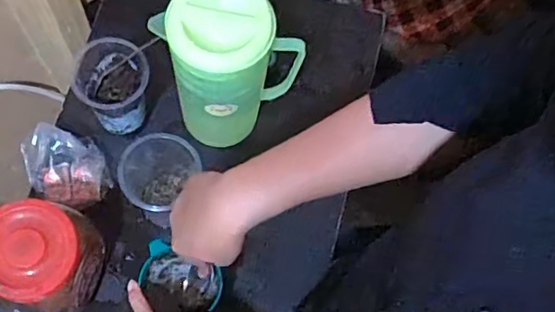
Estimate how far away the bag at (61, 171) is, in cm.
69.1
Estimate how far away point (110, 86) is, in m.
0.628
